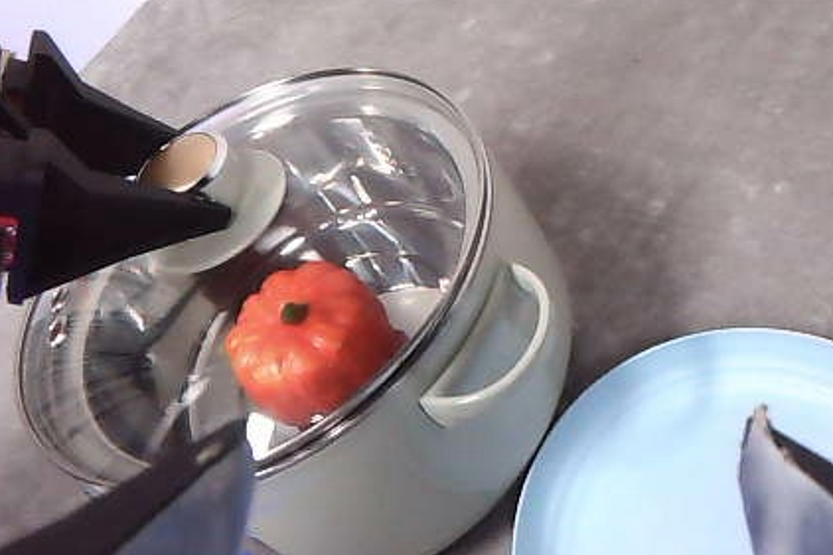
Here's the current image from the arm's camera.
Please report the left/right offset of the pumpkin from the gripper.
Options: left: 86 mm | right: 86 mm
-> left: 86 mm
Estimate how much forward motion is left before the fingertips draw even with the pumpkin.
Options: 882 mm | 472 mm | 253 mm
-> 253 mm
